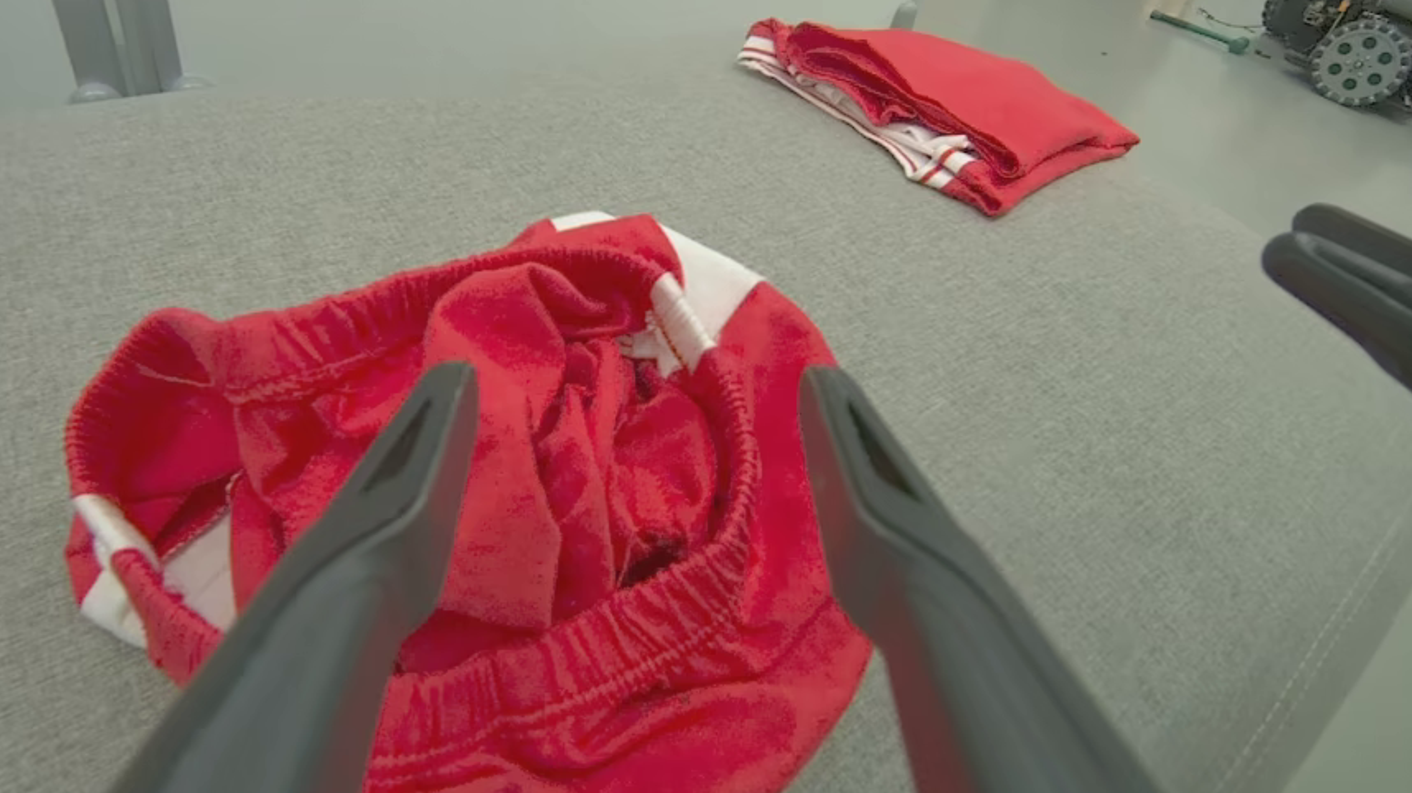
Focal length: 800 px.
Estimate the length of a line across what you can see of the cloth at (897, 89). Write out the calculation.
Real span ≈ 20.8 cm
Edges: (755, 24), (1074, 171)
Span in the image = √((1074 - 755)² + (171 - 24)²) = 351 px
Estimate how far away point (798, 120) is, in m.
0.455
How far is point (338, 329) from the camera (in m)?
0.161
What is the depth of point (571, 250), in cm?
18.1
